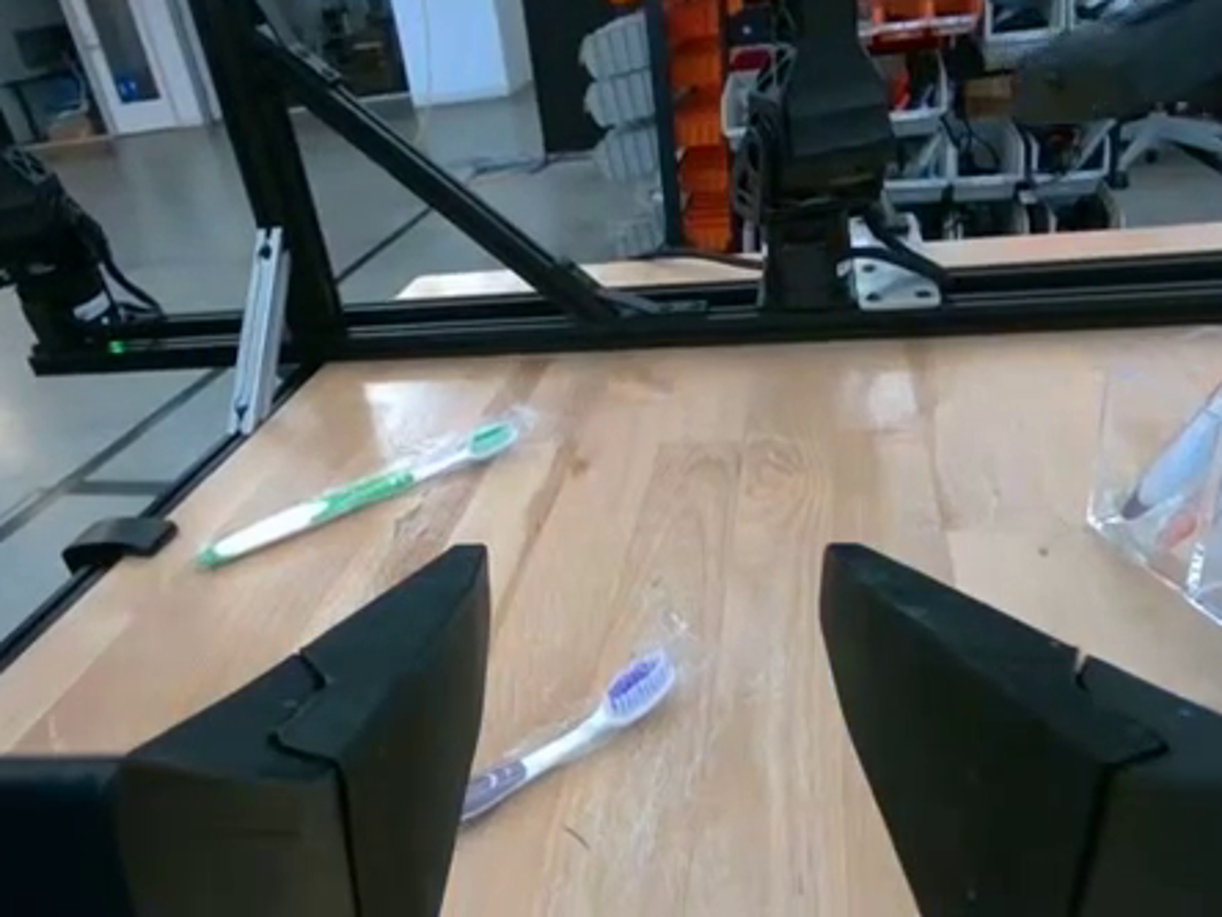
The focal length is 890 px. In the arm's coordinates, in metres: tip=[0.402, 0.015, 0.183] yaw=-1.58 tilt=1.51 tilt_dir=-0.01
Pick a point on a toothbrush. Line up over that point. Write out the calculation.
Toothbrush: at (639, 684)
Where the gripper would land: below the picture
Gap right in the picture ≈ -0.006 m
Gap up in the picture ≈ 0.166 m
Picture right, in the arm's axes = (cos(yaw), sin(yaw)) = (cos(-1.58), sin(-1.58)) = (-0.009, -1.000)
Picture up, in the arm's axes = (-sin(yaw), cos(yaw)) = (1.000, -0.009)
Move = gap right · picture right + gap up · picture up = -0.006 · (-0.009, -1.000) + 0.166 · (1.000, -0.009) = (0.166, 0.005) m
Target = tip + move = (0.402, 0.015) + (0.166, 0.005) = (0.568, 0.020) m
Distance to move = √(0.166² + 0.005²) = 0.166 m
Lined up already (within 0.02 m)? 0.166 ≥ 0.02, so no
